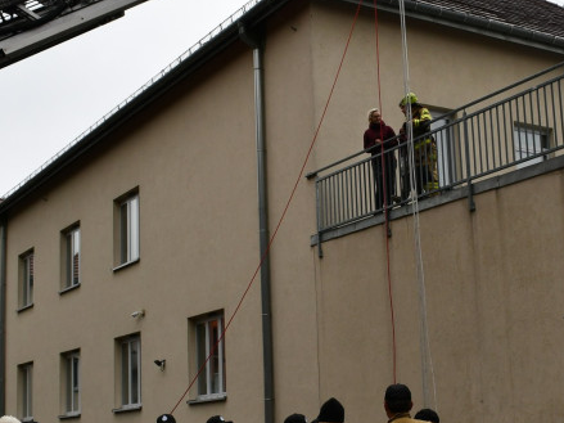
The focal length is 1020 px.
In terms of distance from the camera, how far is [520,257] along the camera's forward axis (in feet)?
37.2

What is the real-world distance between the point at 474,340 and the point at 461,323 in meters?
0.31

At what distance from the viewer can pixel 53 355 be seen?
80.8 ft

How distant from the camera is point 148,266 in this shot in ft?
65.8

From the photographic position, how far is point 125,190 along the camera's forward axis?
70.2ft

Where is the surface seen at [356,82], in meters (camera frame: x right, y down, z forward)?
(1.12, -1.92, 15.32)

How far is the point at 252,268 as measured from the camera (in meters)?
16.4

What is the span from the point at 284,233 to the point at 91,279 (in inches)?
322

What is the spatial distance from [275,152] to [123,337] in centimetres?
682

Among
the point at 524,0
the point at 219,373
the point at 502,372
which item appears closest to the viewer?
the point at 502,372

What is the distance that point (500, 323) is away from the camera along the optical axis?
11.6 m

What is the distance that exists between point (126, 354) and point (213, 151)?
5349 millimetres

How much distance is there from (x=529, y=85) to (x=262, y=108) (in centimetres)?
441

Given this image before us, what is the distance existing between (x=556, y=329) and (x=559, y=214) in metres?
1.27

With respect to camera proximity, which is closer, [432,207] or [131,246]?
[432,207]

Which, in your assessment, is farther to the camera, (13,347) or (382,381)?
(13,347)

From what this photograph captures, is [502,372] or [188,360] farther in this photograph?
[188,360]

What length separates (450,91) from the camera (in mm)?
16119

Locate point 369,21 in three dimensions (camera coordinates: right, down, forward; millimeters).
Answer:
(1351, -2916, 15743)

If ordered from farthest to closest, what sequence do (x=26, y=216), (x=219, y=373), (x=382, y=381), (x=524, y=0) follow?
(x=26, y=216) → (x=524, y=0) → (x=219, y=373) → (x=382, y=381)

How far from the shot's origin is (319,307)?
14.7m

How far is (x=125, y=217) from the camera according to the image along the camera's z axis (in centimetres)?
2194

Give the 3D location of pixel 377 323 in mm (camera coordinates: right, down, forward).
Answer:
(1277, 1504, 13614)
